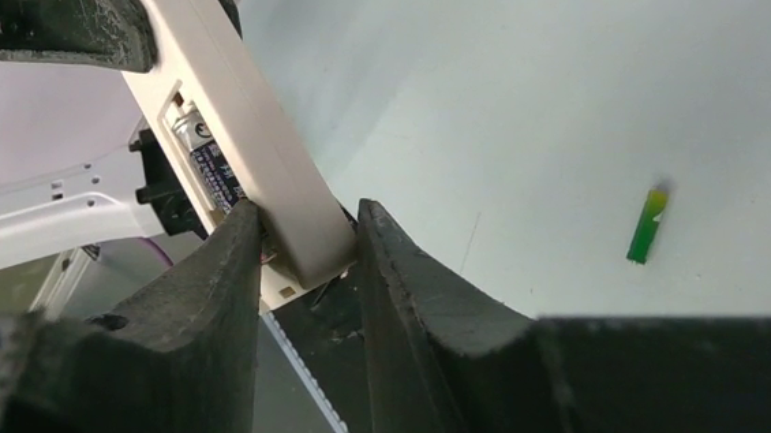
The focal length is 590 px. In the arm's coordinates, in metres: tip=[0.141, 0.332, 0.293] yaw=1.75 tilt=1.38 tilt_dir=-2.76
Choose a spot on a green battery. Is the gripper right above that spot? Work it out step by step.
Green battery: pixel (659, 193)
Going straight down, the gripper lands at: (311, 212)
Error right in the picture ~ 0.018 m
Error up in the picture ~ 0.067 m
Picture right, in the arm's axes = (cos(yaw), sin(yaw)) = (cos(1.75), sin(1.75)) = (-0.178, 0.984)
Picture up, in the arm's axes = (-sin(yaw), cos(yaw)) = (-0.984, -0.178)
Move = error right * picture right + error up * picture up = 0.018 * (-0.178, 0.984) + 0.067 * (-0.984, -0.178) = (-0.069, 0.006) m
Goal = tip + move = (0.141, 0.332) + (-0.069, 0.006) = (0.072, 0.338) m
Length of the move = sqrt((-0.069)**2 + 0.006**2) = 0.069 m
Lined up (within 0.02 m)? 0.069 >= 0.02, so no
